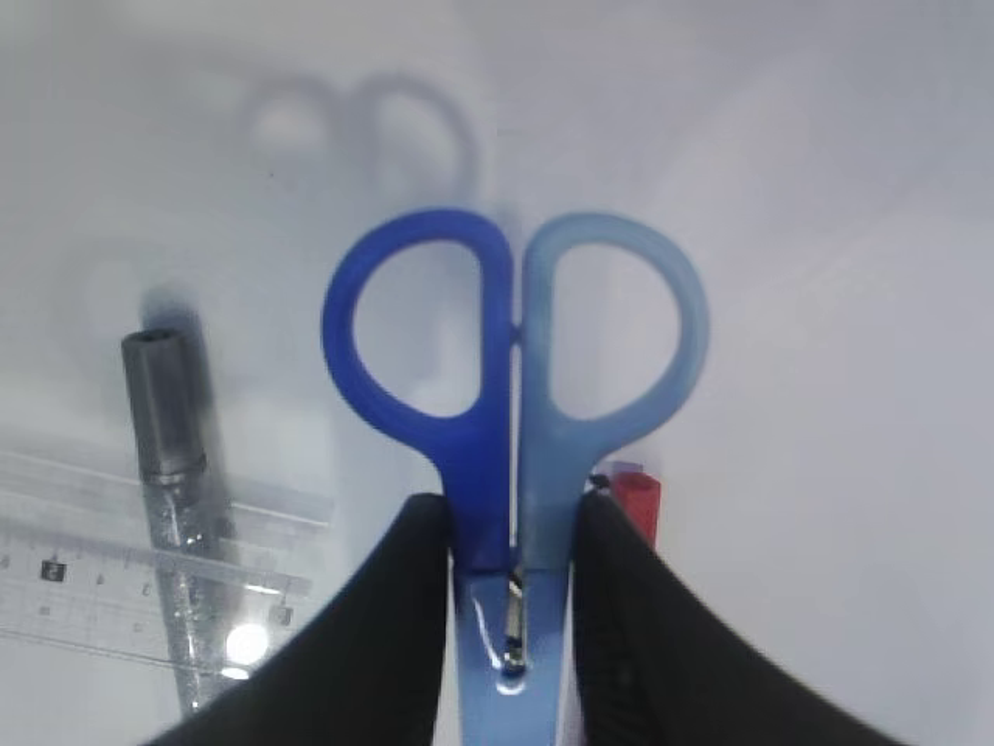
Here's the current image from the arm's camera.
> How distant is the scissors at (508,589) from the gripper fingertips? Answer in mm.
Around 7 mm
